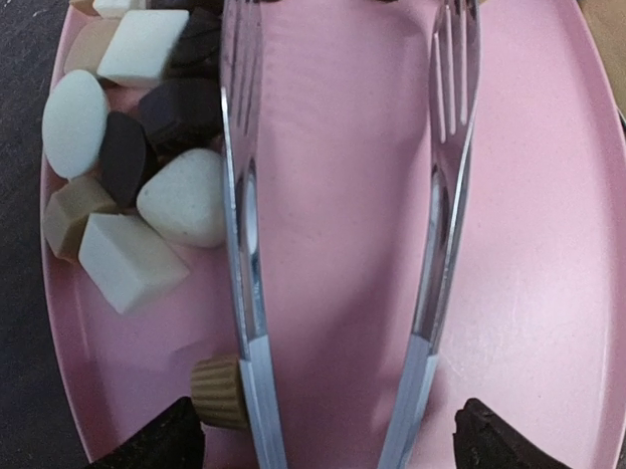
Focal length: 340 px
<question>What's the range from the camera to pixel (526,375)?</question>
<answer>10 cm</answer>
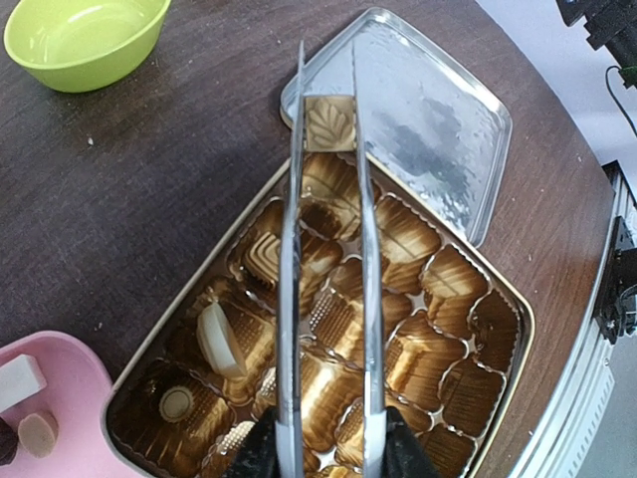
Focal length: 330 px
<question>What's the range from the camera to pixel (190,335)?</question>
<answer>14 cm</answer>
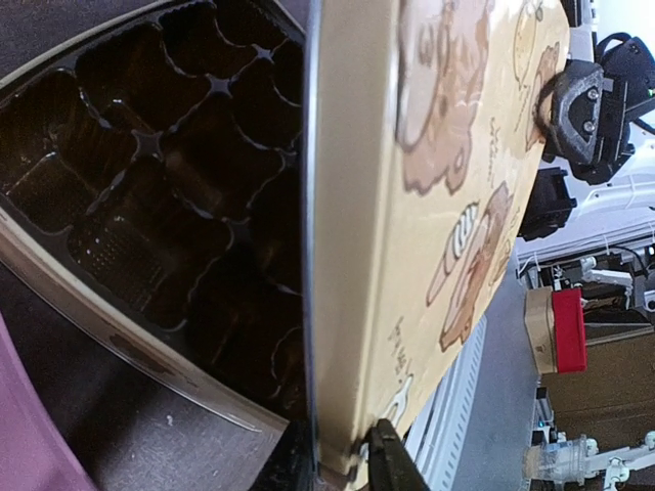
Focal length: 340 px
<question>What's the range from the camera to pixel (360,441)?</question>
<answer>8 cm</answer>
